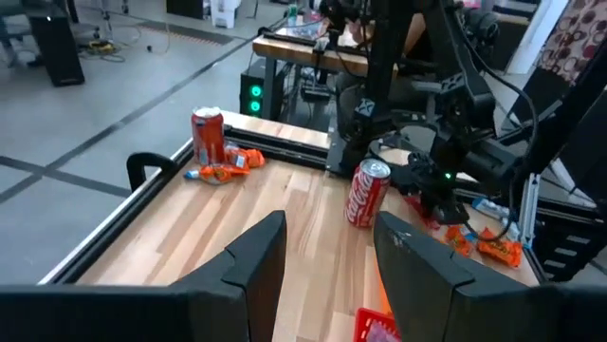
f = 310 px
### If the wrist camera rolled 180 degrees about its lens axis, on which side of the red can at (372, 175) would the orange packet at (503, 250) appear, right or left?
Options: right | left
left

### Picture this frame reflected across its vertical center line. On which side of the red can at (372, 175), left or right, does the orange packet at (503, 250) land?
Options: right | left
left

